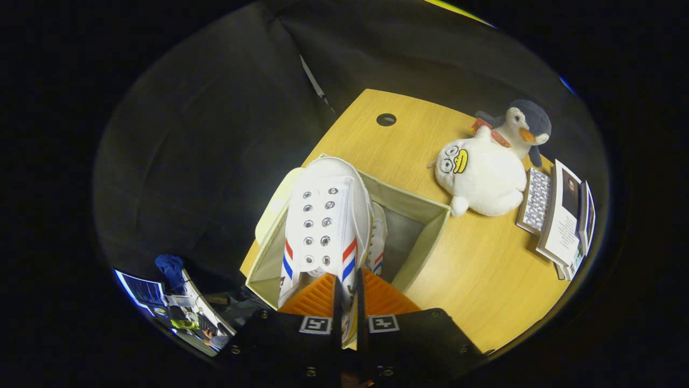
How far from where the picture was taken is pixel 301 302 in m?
0.088

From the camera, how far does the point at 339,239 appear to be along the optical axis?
0.130 metres

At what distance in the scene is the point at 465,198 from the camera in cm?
27.4

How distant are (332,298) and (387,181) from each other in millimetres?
336

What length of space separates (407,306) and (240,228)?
98.2 cm

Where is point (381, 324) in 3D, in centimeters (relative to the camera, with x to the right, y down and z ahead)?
(1.5, 6.6, 6.2)

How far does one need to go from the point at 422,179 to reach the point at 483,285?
0.313 m

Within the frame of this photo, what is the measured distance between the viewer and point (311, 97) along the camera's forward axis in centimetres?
71.3

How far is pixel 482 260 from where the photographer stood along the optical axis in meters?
0.277

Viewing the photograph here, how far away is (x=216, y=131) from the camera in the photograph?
0.478 metres

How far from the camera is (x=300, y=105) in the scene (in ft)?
2.308

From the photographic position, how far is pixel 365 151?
0.434 metres

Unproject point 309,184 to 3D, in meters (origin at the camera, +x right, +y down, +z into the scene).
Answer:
(-0.037, -0.017, 0.154)

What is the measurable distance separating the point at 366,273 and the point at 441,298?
283 millimetres

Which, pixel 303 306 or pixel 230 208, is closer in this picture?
pixel 303 306

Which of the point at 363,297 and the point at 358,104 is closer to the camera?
the point at 363,297

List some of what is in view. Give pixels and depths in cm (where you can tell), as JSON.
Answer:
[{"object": "grey penguin plush", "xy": [525, 126]}, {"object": "white sneaker", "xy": [326, 221], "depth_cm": 13.8}, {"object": "cluttered desk", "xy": [177, 307]}, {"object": "white duck plush", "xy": [482, 180], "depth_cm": 23.8}, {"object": "wooden table", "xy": [484, 280], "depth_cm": 25.8}, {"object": "open beige storage box", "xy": [425, 236]}]

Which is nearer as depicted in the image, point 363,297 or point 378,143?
point 363,297
